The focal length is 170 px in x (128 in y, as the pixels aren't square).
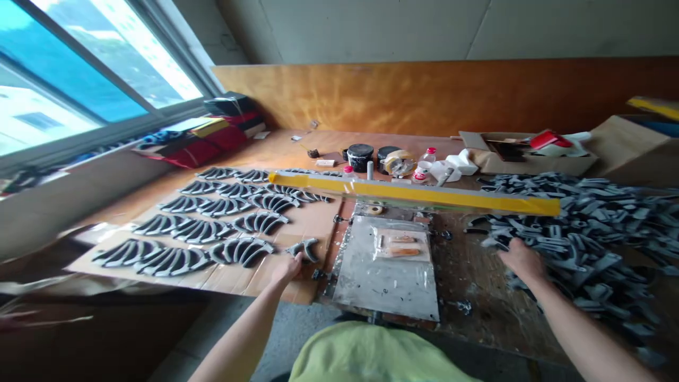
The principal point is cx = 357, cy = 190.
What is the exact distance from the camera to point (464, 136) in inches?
29.51

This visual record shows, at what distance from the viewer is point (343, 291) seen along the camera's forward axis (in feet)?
1.324

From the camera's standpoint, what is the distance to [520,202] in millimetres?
132

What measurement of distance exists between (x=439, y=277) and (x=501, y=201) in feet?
1.576

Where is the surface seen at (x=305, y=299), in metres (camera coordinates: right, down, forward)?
(-0.138, 0.386, 0.441)

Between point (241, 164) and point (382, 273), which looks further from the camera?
point (241, 164)

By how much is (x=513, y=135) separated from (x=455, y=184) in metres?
0.400

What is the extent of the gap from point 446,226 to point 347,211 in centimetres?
37.6

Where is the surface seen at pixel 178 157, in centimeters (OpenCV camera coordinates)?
(-90.5, -22.4, 84.1)

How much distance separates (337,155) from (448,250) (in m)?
0.826

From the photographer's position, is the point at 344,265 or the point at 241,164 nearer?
the point at 344,265

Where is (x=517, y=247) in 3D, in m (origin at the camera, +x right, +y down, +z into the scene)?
(0.390, 0.185, 0.403)

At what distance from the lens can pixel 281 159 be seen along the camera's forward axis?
97.8cm

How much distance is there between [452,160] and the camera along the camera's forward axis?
0.821m

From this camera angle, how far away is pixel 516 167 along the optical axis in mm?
670

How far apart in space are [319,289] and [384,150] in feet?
2.345

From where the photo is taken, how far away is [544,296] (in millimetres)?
312

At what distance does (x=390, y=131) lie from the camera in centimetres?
114.3

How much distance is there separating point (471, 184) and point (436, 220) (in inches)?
12.57

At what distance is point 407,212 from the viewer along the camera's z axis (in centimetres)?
60.9
